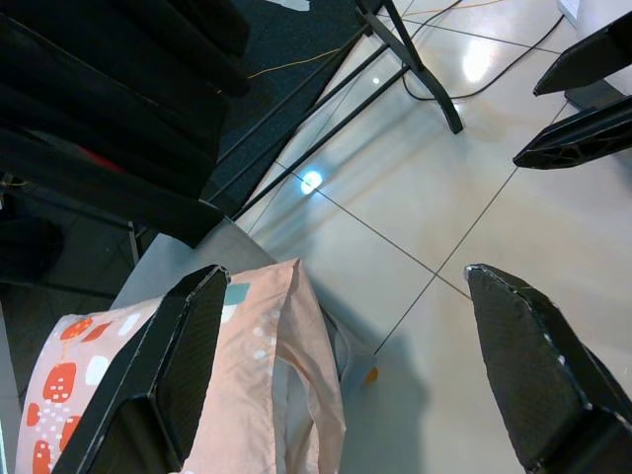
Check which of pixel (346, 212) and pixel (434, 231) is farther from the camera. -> Pixel (346, 212).
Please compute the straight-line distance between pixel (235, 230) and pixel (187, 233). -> 4.2 inches.
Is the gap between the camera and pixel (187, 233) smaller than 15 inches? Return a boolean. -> False
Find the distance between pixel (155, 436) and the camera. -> 2.8 inches.
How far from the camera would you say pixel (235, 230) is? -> 31.6 inches.
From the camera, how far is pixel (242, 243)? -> 30.7 inches.
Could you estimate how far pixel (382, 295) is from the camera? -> 34.7 inches.
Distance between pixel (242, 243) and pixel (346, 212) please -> 12.7 inches.
